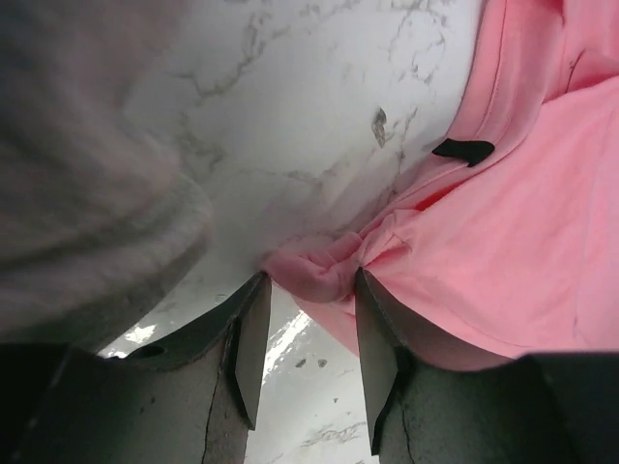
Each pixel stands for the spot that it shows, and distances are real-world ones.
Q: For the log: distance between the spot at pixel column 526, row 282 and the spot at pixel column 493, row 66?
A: It's about 13.2 cm.
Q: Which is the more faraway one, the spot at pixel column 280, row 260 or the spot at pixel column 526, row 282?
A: The spot at pixel column 526, row 282 is further away.
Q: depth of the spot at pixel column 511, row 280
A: Its depth is about 22.4 cm.
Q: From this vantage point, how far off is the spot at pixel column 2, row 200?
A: 10.8 cm.
